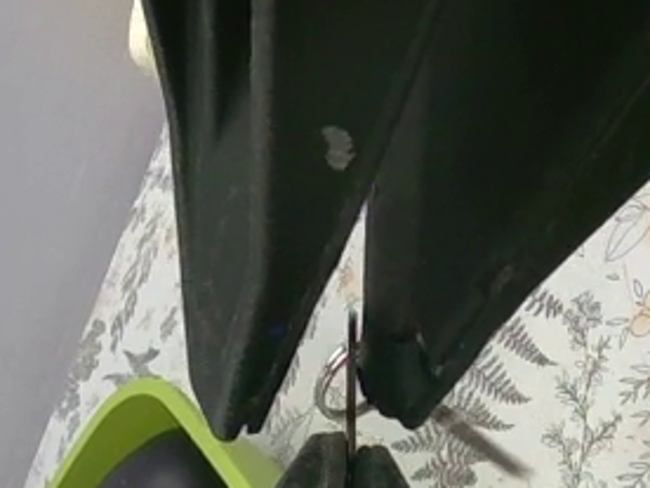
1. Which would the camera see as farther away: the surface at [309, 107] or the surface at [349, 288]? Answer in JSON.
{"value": "surface at [349, 288]"}
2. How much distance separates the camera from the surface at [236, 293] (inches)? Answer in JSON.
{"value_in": 4.4}
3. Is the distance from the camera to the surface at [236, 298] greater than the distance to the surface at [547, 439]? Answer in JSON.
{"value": false}
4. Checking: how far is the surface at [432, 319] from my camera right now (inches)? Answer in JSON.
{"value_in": 5.1}
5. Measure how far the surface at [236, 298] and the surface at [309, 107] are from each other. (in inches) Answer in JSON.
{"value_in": 1.2}
